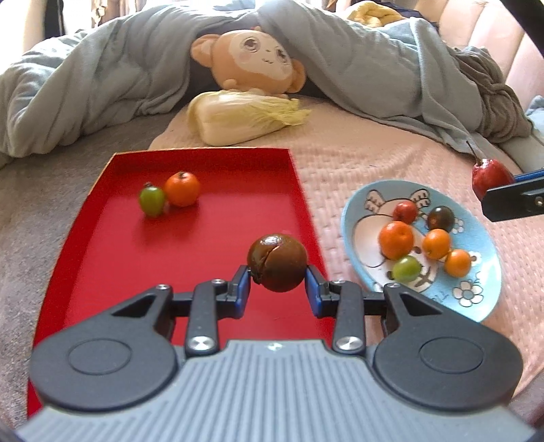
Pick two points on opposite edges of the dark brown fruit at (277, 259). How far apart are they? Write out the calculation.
Physical span ≈ 3.5 cm
Endpoints: (267, 289), (286, 234)
Span in the image = √((286 - 267)² + (289 - 234)²) = 58 px
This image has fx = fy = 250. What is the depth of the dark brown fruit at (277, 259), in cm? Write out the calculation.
Distance = focal length · physical span / span in the image = 250 · 3.5 / 58 = 15.1 cm
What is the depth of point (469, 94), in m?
0.421
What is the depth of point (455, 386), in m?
0.034
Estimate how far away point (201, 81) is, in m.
0.480
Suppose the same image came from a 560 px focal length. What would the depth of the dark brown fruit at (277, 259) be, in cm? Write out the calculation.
Distance = focal length · physical span / span in the image = 560 · 3.5 / 58 = 33.8 cm
